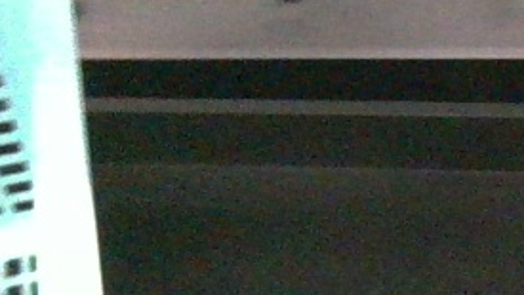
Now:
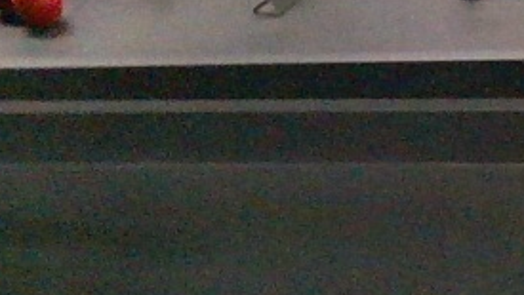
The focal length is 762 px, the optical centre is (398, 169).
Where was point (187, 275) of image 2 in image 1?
[200, 293]
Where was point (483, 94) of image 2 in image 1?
[515, 95]
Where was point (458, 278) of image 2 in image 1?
out of view
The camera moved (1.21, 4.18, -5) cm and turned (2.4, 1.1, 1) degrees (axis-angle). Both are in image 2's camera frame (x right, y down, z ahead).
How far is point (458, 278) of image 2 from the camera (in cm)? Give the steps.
Match in image 1: out of view, so can't triangulate
Depth ~ 69.4 cm
